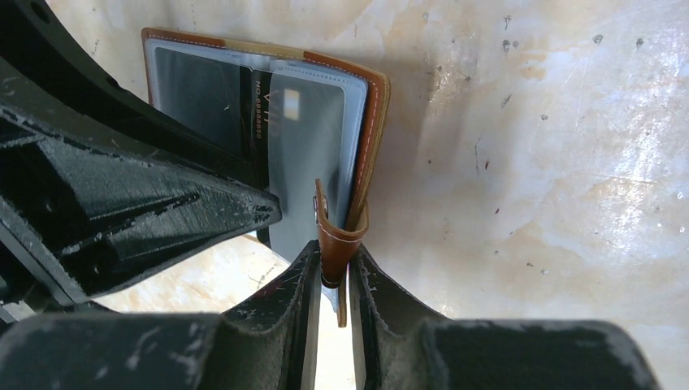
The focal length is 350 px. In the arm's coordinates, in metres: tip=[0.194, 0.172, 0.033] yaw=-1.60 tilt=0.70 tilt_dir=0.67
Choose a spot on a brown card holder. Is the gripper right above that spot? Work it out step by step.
Brown card holder: pixel (338, 240)
Going straight down, the gripper lands at: (358, 226)
Gap right in the picture ~ 0.014 m, after correcting for the viewing angle (in raw pixels, the point is left of the landing spot)
Gap up in the picture ~ 0.017 m, after correcting for the viewing angle (in raw pixels, the point is below the landing spot)
Picture right, in the arm's axes = (cos(yaw), sin(yaw)) = (cos(-1.60), sin(-1.60)) = (-0.029, -1.000)
Picture up, in the arm's axes = (-sin(yaw), cos(yaw)) = (1.000, -0.029)
Move = gap right * picture right + gap up * picture up = 0.014 * (-0.029, -1.000) + 0.017 * (1.000, -0.029) = (0.017, -0.014) m
Target = tip + move = (0.194, 0.172) + (0.017, -0.014) = (0.211, 0.158) m
Length of the move = sqrt(0.017**2 + (-0.014)**2) = 0.022 m
Lined up (within 0.02 m)? 0.022 >= 0.02, so no
